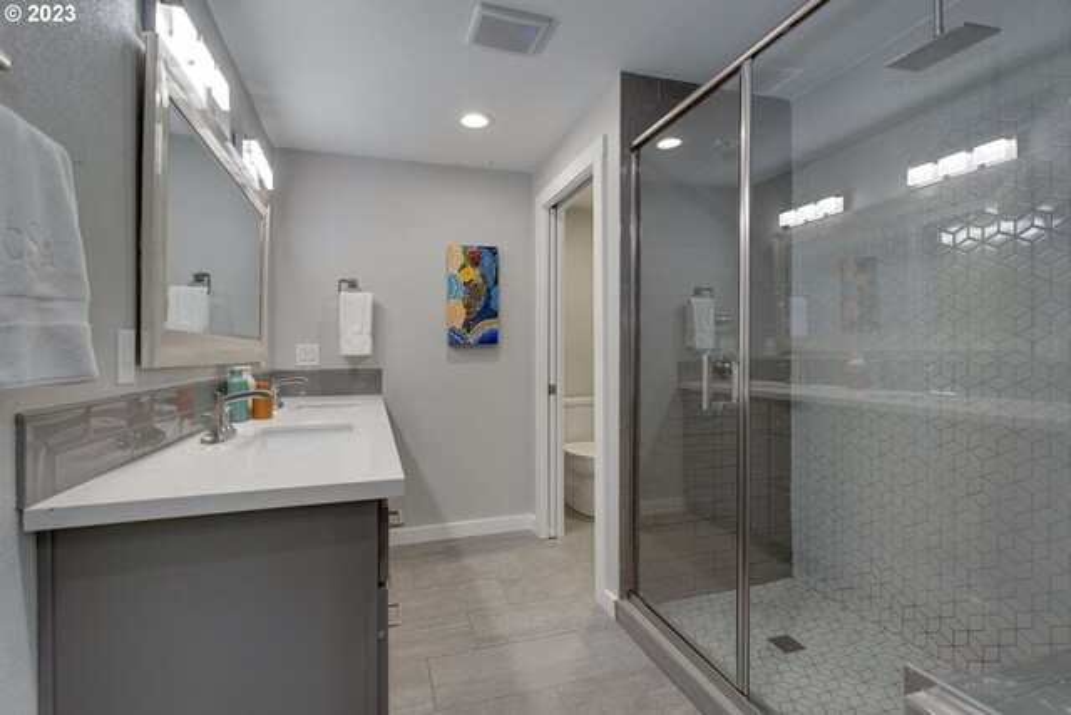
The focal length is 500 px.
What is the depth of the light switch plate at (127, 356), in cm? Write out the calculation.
Edge pixels: (126, 328), (125, 384)
Real span ≈ 13.0 cm
Span in the image = √((126 − 125)² + (384 − 328)²) = 56 px
Distance = focal length × real span ÷ span in the image = 500 × 13.0 ÷ 56 = 116.1 cm
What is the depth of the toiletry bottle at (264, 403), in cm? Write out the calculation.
Edge pixels: (263, 381), (262, 419)
Real span ≈ 15.4 cm
Span in the image = √((263 − 262)² + (419 − 381)²) = 38 px
Distance = focal length × real span ÷ span in the image = 500 × 15.4 ÷ 38 = 202.6 cm
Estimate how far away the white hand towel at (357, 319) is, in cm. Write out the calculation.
Edge pixels: (356, 290), (356, 356)
Real span ≈ 36.8 cm
Span in the image = 356 − 290 = 66 px
Distance = focal length × real span ÷ span in the image = 500 × 36.8 ÷ 66 = 278.8 cm
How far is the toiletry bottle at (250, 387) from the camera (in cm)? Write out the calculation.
Edge pixels: (239, 366), (251, 409)
Real span ≈ 18.0 cm
Span in the image = √((251 − 239)² + (409 − 366)²) = 45 px
Distance = focal length × real span ÷ span in the image = 500 × 18.0 ÷ 45 = 200.0 cm
